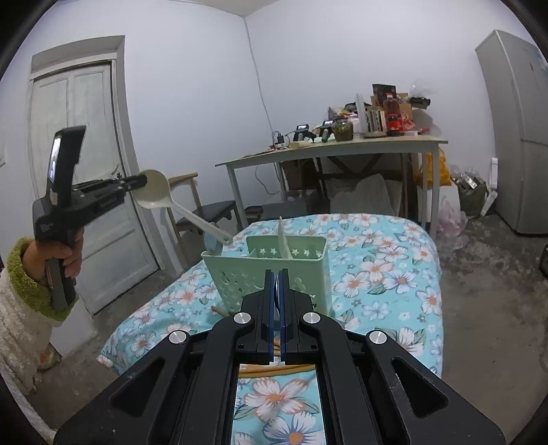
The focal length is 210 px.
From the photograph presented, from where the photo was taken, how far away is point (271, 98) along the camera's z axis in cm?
215.2

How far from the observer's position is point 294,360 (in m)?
0.067

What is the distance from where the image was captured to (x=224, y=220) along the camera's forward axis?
1.925m

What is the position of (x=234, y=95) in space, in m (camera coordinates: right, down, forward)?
(-0.479, -1.347, 1.852)

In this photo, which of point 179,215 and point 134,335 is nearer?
point 134,335

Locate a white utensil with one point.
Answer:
(282, 236)

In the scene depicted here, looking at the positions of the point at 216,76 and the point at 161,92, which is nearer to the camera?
the point at 161,92

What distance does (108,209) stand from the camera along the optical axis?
167 mm

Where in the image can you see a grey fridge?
[513, 129]

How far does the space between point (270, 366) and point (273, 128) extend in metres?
2.486

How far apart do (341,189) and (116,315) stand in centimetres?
181.7

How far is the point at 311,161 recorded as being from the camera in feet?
6.515

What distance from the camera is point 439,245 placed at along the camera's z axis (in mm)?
1126

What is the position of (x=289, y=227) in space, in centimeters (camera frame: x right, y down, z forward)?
(2.8, 0.6, 65.3)

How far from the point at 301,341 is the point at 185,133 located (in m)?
1.779

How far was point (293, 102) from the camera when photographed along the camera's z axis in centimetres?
204.2

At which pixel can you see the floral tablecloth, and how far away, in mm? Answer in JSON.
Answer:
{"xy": [383, 266], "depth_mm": 375}

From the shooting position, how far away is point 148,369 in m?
0.048

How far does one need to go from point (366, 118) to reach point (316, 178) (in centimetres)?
99.7

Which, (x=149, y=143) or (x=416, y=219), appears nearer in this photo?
(x=149, y=143)

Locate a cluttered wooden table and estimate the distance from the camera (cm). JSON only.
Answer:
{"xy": [343, 145], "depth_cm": 79.6}

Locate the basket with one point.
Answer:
(274, 270)

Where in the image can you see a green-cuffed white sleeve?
(31, 274)
